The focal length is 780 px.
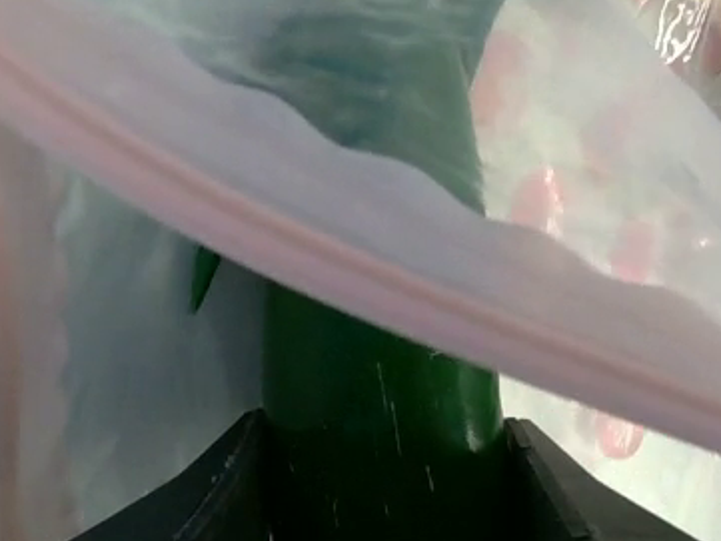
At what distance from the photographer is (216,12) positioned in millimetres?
153

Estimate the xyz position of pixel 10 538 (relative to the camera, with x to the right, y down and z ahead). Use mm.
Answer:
(-57, 44, 127)

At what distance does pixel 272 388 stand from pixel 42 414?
0.123 feet

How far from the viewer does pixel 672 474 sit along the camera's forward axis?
29.9 cm

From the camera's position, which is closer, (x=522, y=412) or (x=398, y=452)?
(x=398, y=452)

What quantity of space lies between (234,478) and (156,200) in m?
0.06

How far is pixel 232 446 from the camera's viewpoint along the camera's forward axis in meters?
0.12

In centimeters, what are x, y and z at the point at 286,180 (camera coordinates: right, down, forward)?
(-1.5, -1.8, 15.6)

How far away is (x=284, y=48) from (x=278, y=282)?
0.05 metres

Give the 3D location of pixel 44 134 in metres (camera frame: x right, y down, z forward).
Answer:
(-0.050, -0.022, 0.129)

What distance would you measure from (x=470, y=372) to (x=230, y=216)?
0.177 ft

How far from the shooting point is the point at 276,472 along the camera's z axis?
132mm

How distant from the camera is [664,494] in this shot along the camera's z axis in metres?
0.30

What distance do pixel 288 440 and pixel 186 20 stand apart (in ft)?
0.26

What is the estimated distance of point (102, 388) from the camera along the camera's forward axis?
0.14 metres

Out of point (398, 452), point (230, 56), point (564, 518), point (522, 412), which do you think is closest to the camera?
point (564, 518)

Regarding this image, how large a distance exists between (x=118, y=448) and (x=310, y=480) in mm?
36

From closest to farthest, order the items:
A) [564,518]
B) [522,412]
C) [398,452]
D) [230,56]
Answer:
[564,518], [398,452], [230,56], [522,412]

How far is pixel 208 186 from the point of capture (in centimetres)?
14.6

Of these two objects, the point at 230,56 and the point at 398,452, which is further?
the point at 230,56

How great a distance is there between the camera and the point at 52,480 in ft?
0.43

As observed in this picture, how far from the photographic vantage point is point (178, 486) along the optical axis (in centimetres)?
10.3
